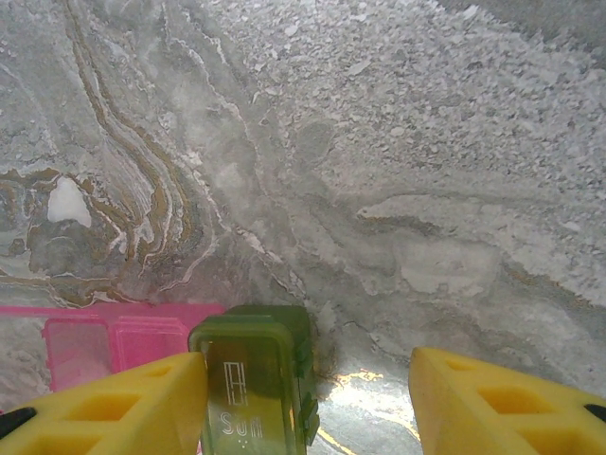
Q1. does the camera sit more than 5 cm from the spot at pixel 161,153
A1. Yes.

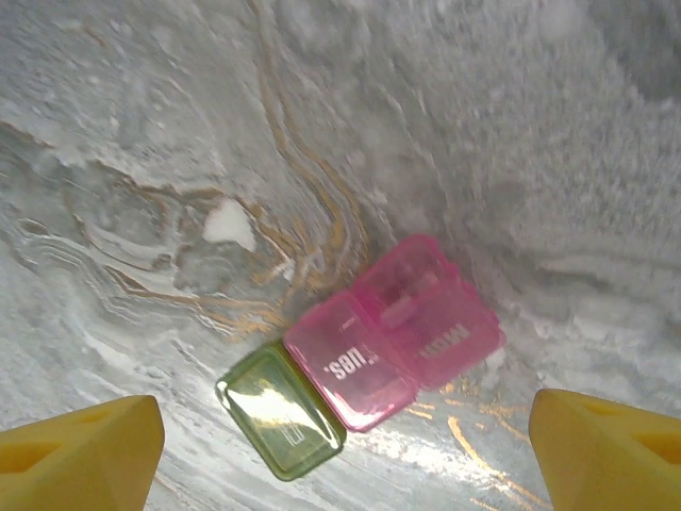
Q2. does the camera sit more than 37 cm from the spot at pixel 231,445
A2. No.

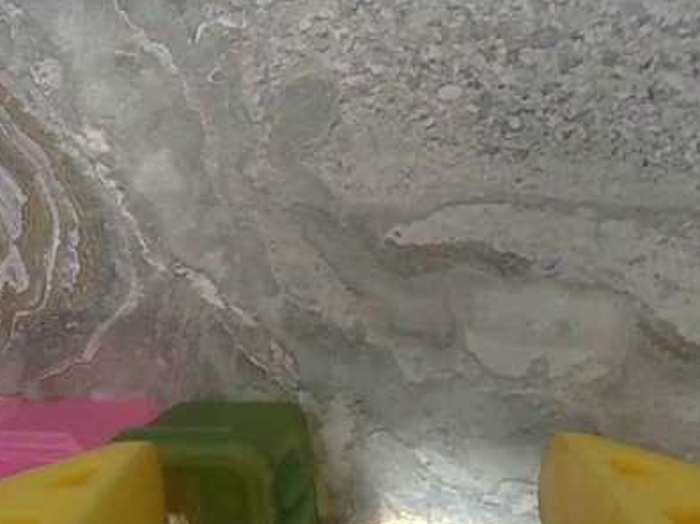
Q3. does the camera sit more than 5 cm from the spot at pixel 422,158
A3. Yes.

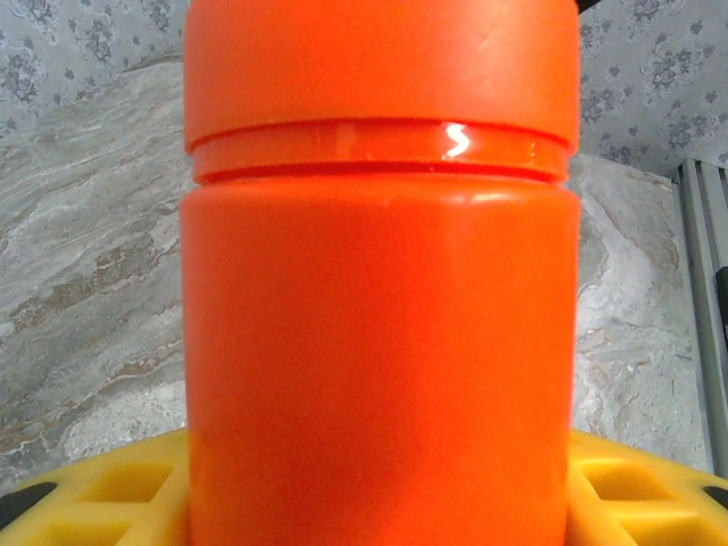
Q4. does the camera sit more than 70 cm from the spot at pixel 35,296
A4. No.

